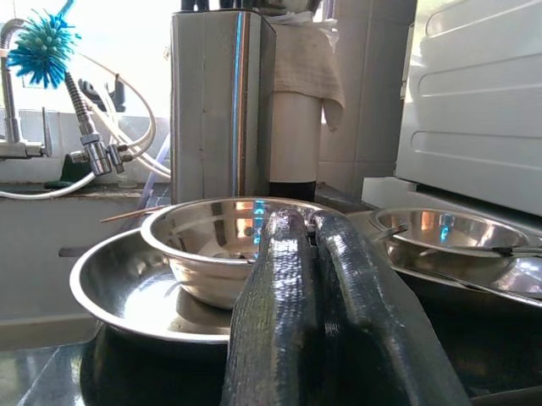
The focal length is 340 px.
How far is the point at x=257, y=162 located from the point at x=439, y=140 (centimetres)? 27.6 centimetres
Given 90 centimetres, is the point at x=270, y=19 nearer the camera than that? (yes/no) yes
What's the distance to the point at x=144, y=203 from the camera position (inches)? 21.9 inches
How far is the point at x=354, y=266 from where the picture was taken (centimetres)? 6.6 centimetres
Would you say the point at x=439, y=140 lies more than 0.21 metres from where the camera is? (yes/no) yes
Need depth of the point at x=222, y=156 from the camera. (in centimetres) 38.1 centimetres
